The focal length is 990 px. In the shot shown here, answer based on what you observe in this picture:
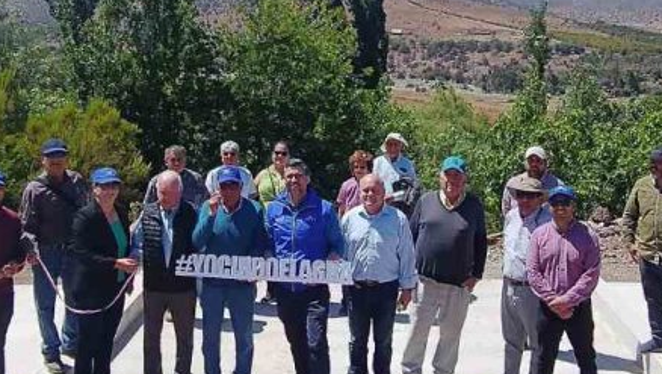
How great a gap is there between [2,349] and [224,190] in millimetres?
1798

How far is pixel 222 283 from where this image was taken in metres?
6.69

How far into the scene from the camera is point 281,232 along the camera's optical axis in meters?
6.61

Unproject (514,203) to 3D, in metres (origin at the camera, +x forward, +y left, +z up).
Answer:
(7.44, -1.37, -0.12)

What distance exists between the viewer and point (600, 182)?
51.5ft

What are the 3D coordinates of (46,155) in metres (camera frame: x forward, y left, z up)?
(6.93, 1.99, 0.22)

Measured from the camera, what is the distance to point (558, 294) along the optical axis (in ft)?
20.8

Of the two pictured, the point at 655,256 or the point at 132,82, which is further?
the point at 132,82

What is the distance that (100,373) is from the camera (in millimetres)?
6810

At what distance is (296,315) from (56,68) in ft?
56.4

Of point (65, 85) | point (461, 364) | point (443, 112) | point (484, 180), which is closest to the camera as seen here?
point (461, 364)

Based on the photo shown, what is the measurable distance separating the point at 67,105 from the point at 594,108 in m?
13.2

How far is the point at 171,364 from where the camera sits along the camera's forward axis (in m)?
7.75

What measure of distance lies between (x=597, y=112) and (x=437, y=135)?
3748 mm

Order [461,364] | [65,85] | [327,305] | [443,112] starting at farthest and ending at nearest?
1. [443,112]
2. [65,85]
3. [461,364]
4. [327,305]

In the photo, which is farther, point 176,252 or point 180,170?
point 180,170

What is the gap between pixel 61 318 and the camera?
862cm

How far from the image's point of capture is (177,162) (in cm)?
794

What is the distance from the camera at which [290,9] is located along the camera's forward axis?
786 inches

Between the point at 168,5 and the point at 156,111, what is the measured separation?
2047 mm

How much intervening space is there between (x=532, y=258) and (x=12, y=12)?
102 ft

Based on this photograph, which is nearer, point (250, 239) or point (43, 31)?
point (250, 239)

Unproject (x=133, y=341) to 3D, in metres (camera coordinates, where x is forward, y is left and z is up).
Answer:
(8.31, 1.65, -1.29)
